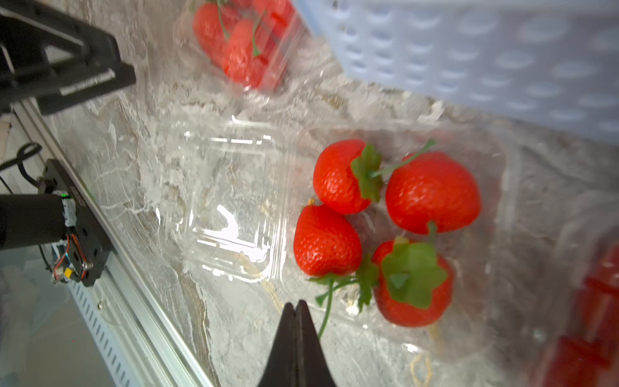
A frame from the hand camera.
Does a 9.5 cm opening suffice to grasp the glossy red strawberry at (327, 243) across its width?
Yes.
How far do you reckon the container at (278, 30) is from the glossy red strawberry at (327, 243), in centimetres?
~12.5 cm.
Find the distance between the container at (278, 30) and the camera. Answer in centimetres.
~13.5 cm.
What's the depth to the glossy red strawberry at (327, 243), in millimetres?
~122 mm.
